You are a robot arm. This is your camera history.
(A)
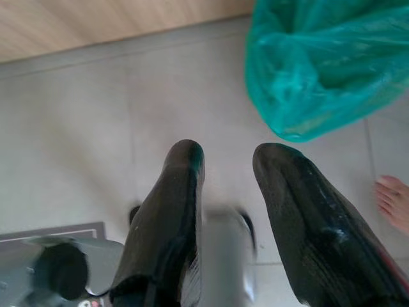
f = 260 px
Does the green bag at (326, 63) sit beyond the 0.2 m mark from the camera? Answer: Yes.
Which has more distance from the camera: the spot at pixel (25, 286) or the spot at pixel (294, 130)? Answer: The spot at pixel (294, 130).
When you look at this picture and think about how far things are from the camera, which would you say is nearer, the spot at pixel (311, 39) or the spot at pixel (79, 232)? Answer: The spot at pixel (311, 39).
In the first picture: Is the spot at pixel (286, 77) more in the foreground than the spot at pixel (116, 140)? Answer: Yes.
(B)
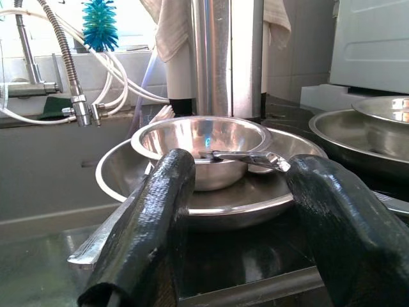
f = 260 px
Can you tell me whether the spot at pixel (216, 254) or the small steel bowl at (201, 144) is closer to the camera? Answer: The spot at pixel (216, 254).
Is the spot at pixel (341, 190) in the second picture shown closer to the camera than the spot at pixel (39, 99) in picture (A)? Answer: Yes.
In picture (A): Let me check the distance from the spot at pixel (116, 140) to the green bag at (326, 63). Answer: 0.543 m.
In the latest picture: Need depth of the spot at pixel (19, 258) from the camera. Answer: 0.159 m.
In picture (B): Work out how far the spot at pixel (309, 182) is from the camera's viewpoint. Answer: 0.080 m.
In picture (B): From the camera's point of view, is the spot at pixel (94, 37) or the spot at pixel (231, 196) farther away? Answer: The spot at pixel (94, 37).
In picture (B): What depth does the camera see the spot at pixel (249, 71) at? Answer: 0.403 m.
